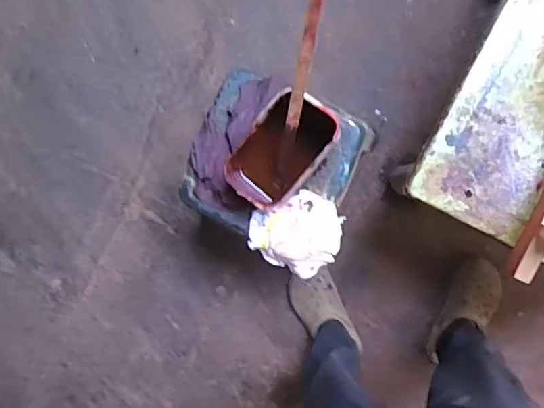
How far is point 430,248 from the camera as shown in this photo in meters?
1.305

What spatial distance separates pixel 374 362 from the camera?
4.165ft

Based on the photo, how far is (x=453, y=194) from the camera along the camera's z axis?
0.769 m

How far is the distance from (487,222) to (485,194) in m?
0.043

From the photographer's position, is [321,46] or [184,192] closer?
[184,192]

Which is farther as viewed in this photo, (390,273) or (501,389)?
(390,273)

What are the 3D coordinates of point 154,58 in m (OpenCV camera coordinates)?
(-0.299, -0.372, 1.324)

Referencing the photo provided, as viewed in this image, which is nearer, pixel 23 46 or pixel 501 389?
pixel 501 389

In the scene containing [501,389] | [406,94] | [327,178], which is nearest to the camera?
[501,389]

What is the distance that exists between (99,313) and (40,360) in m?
0.201

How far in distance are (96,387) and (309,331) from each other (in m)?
0.582

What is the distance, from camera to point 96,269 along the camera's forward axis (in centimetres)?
135.5

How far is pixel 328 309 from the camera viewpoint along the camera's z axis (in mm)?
1240

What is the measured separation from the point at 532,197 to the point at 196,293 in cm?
86.9

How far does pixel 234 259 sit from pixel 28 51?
752 mm

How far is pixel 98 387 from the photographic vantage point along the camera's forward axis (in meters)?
1.358

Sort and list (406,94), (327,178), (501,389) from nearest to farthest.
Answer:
(501,389), (327,178), (406,94)

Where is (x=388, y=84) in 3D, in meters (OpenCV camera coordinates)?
(0.293, -0.299, 1.275)

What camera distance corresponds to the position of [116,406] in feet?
4.460

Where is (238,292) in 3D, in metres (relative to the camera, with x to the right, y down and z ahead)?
(-0.088, 0.232, 1.354)

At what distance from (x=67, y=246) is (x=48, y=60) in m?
0.482

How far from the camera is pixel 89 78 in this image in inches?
52.62

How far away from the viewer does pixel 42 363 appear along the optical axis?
1.384m
